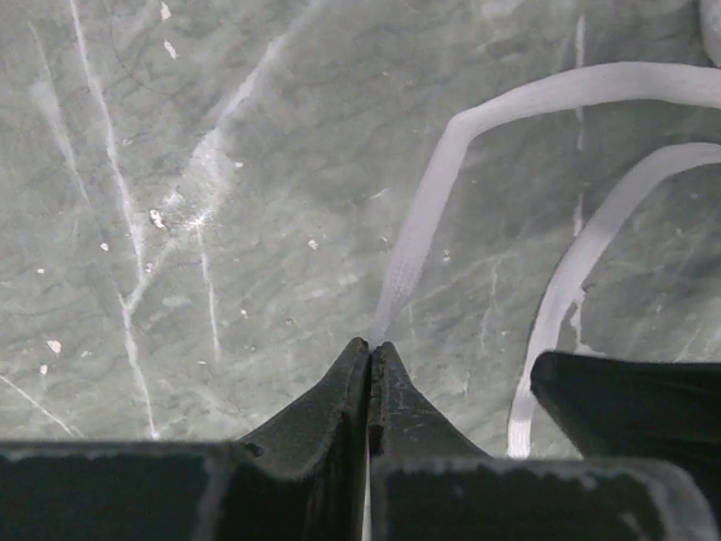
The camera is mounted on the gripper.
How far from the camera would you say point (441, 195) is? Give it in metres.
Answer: 0.178 metres
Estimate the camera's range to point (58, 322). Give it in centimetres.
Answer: 19.3 centimetres
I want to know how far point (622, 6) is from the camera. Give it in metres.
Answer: 0.148 metres
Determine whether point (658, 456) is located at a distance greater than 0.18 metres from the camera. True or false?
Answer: false
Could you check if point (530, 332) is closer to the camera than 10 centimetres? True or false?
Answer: false
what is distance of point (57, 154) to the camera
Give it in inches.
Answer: 6.3 inches
